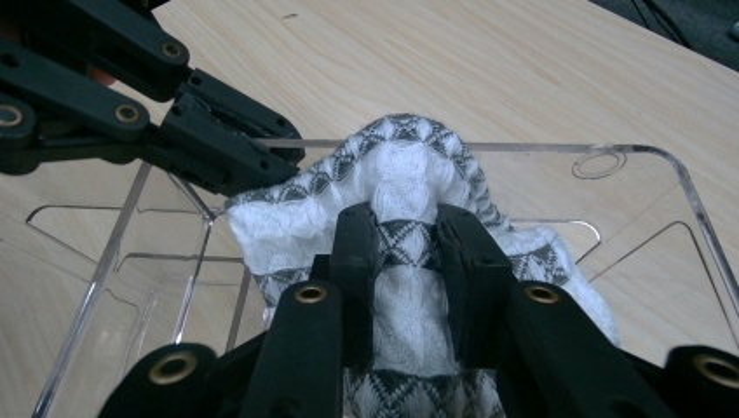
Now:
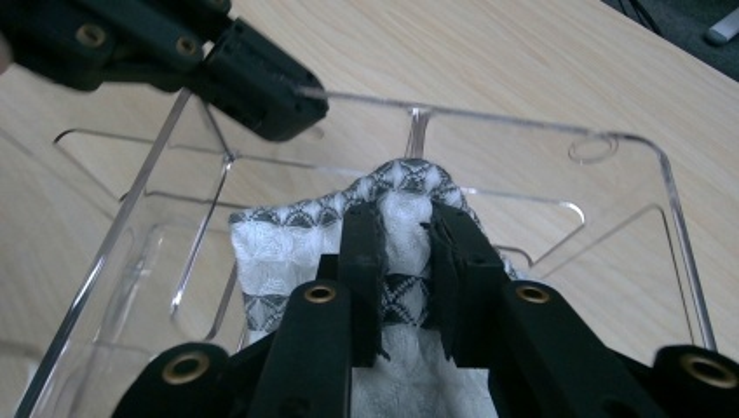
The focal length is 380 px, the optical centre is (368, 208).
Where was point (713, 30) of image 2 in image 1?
[737, 26]
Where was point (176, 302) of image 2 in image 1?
hidden
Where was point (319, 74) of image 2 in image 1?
[318, 108]
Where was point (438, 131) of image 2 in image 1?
hidden
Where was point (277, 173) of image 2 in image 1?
hidden
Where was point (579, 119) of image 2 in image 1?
[596, 140]
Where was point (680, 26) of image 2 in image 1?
[702, 27]
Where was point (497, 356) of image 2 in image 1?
on the gripper
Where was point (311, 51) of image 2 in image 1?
[309, 86]
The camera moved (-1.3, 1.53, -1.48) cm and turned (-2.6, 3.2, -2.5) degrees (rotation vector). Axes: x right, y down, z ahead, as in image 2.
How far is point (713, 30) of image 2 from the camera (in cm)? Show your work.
In image 1: (737, 26)
Lens distortion: small
Without the rotation = (737, 26) rotated by (2.6, -3.2, 2.5) degrees = (713, 30)
Shift in x = 713 − 713 = 0 px, too small to triangulate
Depth ≈ 123.2 cm
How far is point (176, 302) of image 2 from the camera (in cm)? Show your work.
In image 1: hidden, so can't triangulate
Depth ≈ 23.3 cm
